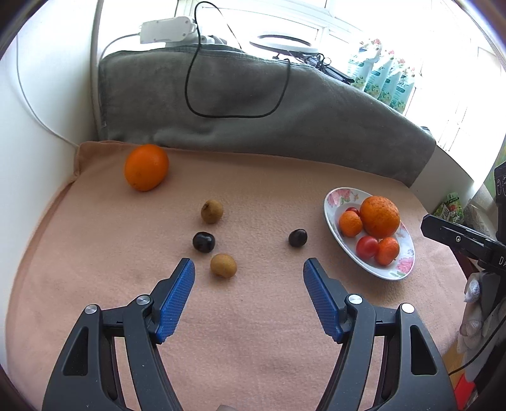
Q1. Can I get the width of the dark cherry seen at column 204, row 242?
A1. ~2.5 centimeters.

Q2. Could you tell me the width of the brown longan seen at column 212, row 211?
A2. ~2.7 centimeters.

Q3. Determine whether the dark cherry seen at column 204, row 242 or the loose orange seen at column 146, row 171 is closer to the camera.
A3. The dark cherry.

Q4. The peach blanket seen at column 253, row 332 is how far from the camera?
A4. ~15.1 centimeters.

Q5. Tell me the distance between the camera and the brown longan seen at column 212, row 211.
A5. ~22.6 centimeters.

